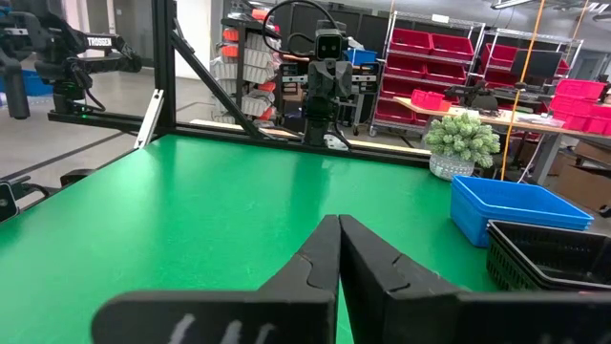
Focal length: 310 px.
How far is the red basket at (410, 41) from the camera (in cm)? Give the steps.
True span ~ 51.8 cm
Edges: (391, 38), (432, 44)
Span in the image = sqrt((432 - 391)**2 + (44 - 38)**2) = 41 px
Depth = focal length * true span / span in the image = 310 * 51.8 / 41 = 391.7 cm
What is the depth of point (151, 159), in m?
0.579
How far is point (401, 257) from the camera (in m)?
0.072
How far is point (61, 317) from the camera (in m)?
0.249
